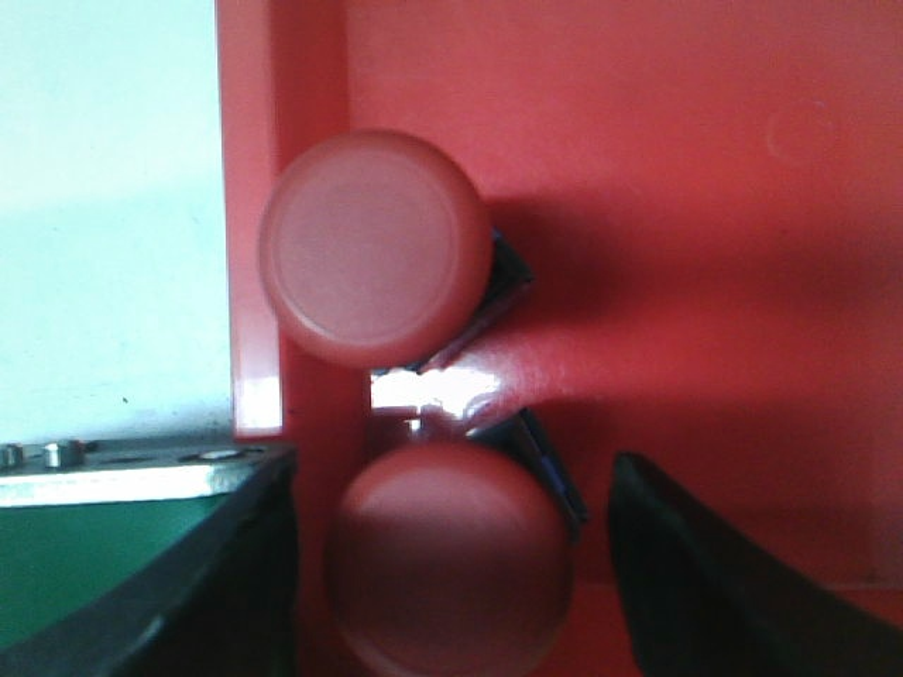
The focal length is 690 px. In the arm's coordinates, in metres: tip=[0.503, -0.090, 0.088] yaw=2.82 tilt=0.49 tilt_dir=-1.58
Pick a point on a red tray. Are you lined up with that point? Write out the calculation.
Red tray: pixel (687, 162)
Where the gripper would land: (464, 512)
Error right in the image ≈ 0.049 m
Error up in the image ≈ 0.077 m
Image right, in the arm's axes = (cos(yaw), sin(yaw)) = (cos(2.82), sin(2.82)) = (-0.949, 0.316)
Image up, in the arm's axes = (-sin(yaw), cos(yaw)) = (-0.316, -0.949)
Move = error right × image right + error up × image up = 0.049 × (-0.949, 0.316) + 0.077 × (-0.316, -0.949) = (-0.071, -0.058) m
Goal = tip + move = (0.503, -0.090) + (-0.071, -0.058) = (0.432, -0.148) m
Length of the move = √((-0.071)² + (-0.058)²) = 0.092 m
Lined up (within 0.02 m)? 0.092 ≥ 0.02, so no
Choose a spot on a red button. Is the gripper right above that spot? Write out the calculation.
Red button: pixel (377, 233)
Where the gripper would land: (464, 512)
Error right in the image ≈ -0.011 m
Error up in the image ≈ 0.045 m
Image right, in the arm's axes = (cos(yaw), sin(yaw)) = (cos(2.82), sin(2.82)) = (-0.949, 0.316)
Image up, in the arm's axes = (-sin(yaw), cos(yaw)) = (-0.316, -0.949)
Move = error right × image right + error up × image up = -0.011 × (-0.949, 0.316) + 0.045 × (-0.316, -0.949) = (-0.004, -0.046) m
Goal = tip + move = (0.503, -0.090) + (-0.004, -0.046) = (0.499, -0.136) m
Length of the move = √((-0.004)² + (-0.046)²) = 0.046 m
Lined up (within 0.02 m)? 0.046 ≥ 0.02, so no
